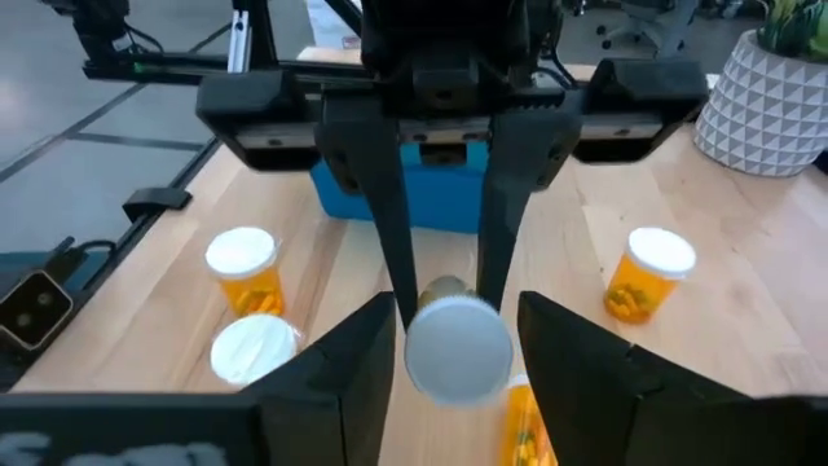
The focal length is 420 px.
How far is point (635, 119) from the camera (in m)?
0.159
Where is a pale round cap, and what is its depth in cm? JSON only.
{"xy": [663, 253], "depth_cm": 29.2}
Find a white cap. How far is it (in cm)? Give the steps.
Pixel: (458, 341)
Endpoints: (405, 350), (511, 350)
Apparent size = 511 - 405 = 106 px
Physical size ~ 2.6 cm
Depth = focal length * physical size / apparent size = 420 * 2.6 / 106 = 10.3 cm
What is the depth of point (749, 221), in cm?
42.1
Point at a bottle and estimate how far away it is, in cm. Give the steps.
Pixel: (242, 251)
Endpoints: (215, 274), (275, 269)
Apparent size = sqrt((275 - 215)**2 + (274 - 269)**2) = 60 px
Physical size ~ 3.8 cm
Depth = focal length * physical size / apparent size = 420 * 3.8 / 60 = 26.6 cm
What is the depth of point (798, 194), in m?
0.455
